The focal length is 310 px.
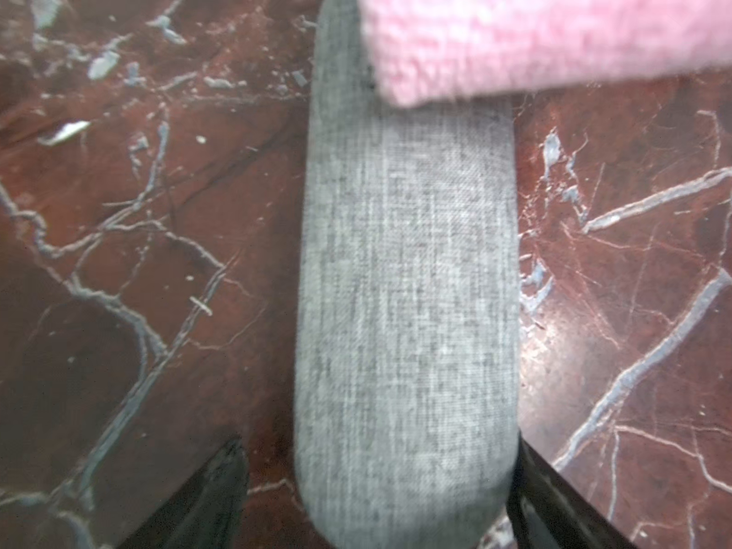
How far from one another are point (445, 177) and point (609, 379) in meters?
0.10

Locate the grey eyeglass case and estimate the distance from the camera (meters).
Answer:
(405, 309), 0.077 meters

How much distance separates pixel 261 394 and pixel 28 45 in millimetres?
154

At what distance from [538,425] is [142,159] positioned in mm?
170

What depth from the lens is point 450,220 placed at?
79mm

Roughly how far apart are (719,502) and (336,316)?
151 millimetres

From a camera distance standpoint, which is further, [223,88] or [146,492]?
[223,88]

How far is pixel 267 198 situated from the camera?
11.6cm

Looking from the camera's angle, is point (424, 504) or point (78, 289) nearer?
point (424, 504)

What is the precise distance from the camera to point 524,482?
78 millimetres

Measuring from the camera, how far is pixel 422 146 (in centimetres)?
7.9

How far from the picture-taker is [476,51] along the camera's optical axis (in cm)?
5.3

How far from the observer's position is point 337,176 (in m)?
0.08

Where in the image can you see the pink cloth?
(577,43)

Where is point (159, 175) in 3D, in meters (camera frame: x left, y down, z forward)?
(0.076, -0.034, 0.115)

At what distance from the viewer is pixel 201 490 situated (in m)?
0.07

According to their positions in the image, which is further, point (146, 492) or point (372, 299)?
point (146, 492)

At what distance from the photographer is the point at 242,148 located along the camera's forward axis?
118mm

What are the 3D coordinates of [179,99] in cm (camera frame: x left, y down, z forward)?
(7.2, -6.3, 12.0)
